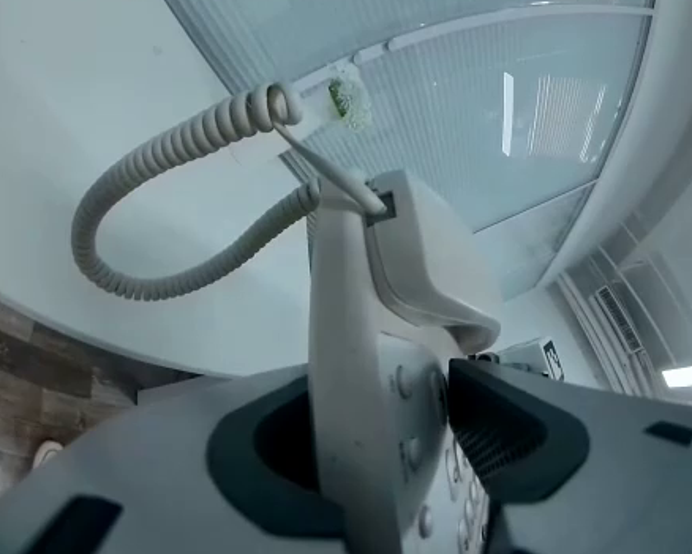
depth order the spot at pixel (523, 330) vs the spot at pixel (239, 370) - farther ... spot at pixel (523, 330)
the spot at pixel (536, 256) z distance from camera (feet) ... 5.5
distance from camera to the spot at pixel (263, 366) (feet) ... 1.1
depth at the spot at pixel (621, 220) (feet) ... 4.7
viewer distance to the spot at pixel (616, 270) (feet) ... 5.6
the spot at pixel (283, 161) depth from viewpoint (feet) ... 2.1
